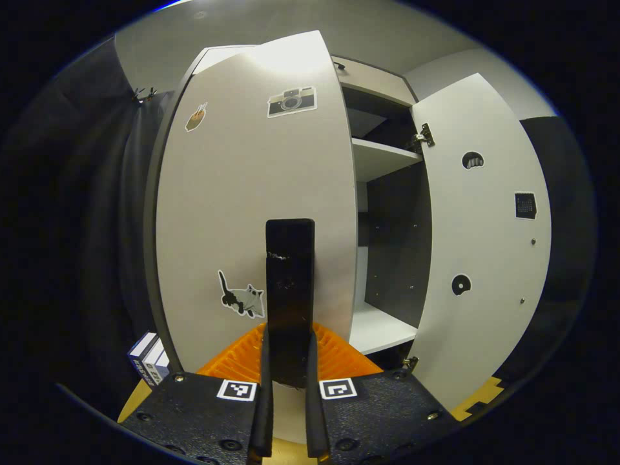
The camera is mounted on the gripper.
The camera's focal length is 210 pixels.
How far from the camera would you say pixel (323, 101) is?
Around 6.6 inches.
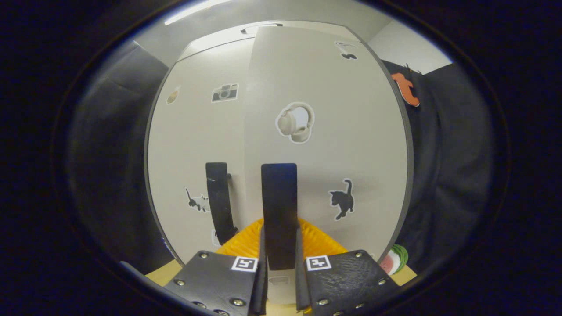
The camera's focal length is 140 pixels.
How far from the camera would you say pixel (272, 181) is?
Around 4.7 inches.
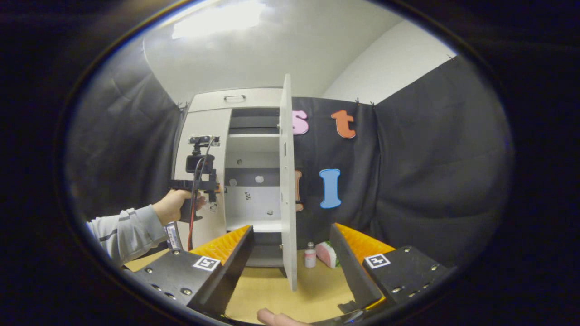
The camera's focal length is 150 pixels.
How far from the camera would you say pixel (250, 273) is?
Around 22.8 inches.
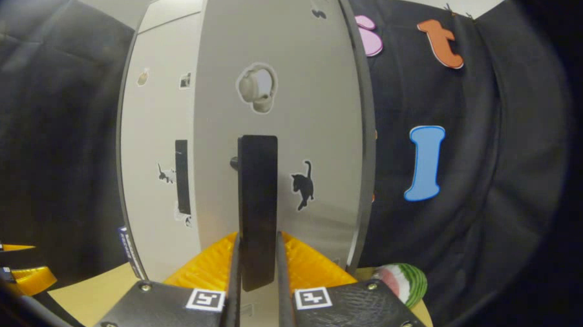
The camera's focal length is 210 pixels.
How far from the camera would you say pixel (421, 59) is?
Around 23.0 inches.
